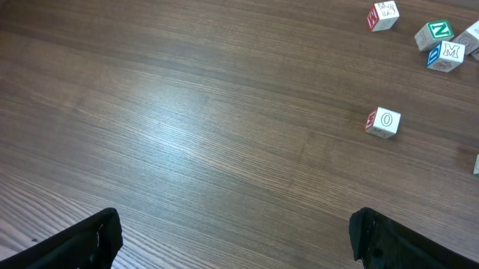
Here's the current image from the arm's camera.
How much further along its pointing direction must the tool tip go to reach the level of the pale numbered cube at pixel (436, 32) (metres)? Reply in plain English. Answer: 0.325 metres ahead.
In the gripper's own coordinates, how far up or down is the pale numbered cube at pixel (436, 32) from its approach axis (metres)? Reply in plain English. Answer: Move the gripper 0.052 metres up.
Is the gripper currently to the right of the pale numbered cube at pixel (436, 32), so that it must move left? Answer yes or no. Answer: No.
